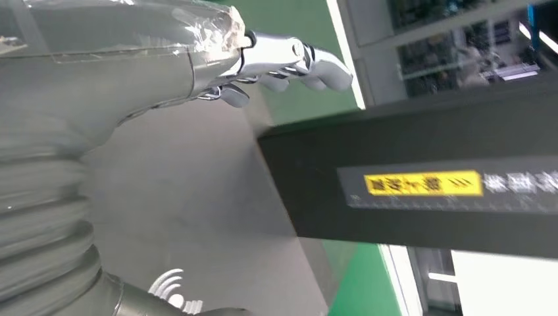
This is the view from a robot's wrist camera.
### what depth is the point at (549, 147) at
Options: 0.84 m | 0.18 m | 0.50 m | 0.30 m
0.18 m

### If you measured straight from the point at (514, 137) to the point at (555, 233) with a ruler, what would you get?
Options: 0.08 m | 0.05 m | 0.03 m | 0.02 m
0.08 m

### Give me the range from the camera to the point at (93, 177).
Options: 0.19 m | 0.37 m
0.19 m

### Please report the distance between the lens and the point at (105, 245).
Options: 0.13 m | 0.27 m | 0.19 m
0.19 m

